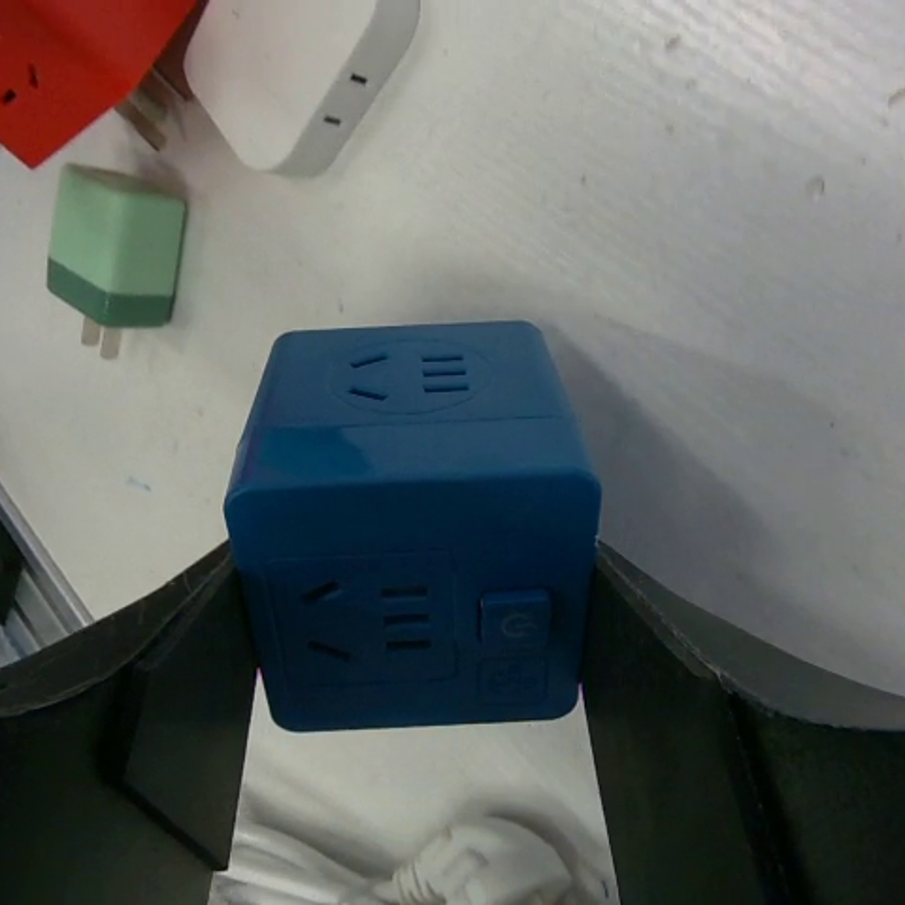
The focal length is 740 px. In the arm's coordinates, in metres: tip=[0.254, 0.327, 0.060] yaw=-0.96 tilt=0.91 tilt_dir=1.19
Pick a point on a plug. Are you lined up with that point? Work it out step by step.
Plug: pixel (117, 227)
Spot straight below the gripper: (421, 553)
Error right in the picture ≈ -0.133 m
Error up in the picture ≈ 0.078 m
Picture right, in the arm's axes = (cos(yaw), sin(yaw)) = (cos(-0.96), sin(-0.96)) = (0.574, -0.819)
Picture up, in the arm's axes = (-sin(yaw), cos(yaw)) = (0.819, 0.574)
Move = error right × picture right + error up × picture up = -0.133 × (0.574, -0.819) + 0.078 × (0.819, 0.574) = (-0.012, 0.154) m
Target = tip + move = (0.254, 0.327) + (-0.012, 0.154) = (0.242, 0.481) m
Length of the move = √((-0.012)² + 0.154²) = 0.154 m
Lined up (within 0.02 m)? 0.154 ≥ 0.02, so no
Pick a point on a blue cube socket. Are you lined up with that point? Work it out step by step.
Blue cube socket: pixel (415, 500)
Spot straight below the gripper: (421, 553)
Error right in the picture ≈ 0.018 m
Error up in the picture ≈ 0.018 m
Picture right, in the arm's axes = (cos(yaw), sin(yaw)) = (cos(-0.96), sin(-0.96)) = (0.574, -0.819)
Picture up, in the arm's axes = (-sin(yaw), cos(yaw)) = (0.819, 0.574)
Move = error right × picture right + error up × picture up = 0.018 × (0.574, -0.819) + 0.018 × (0.819, 0.574) = (0.025, -0.004) m
Target = tip + move = (0.254, 0.327) + (0.025, -0.004) = (0.279, 0.323) m
Length of the move = √(0.025² + (-0.004)²) = 0.025 m
Lined up (within 0.02 m)? 0.025 ≥ 0.02, so no
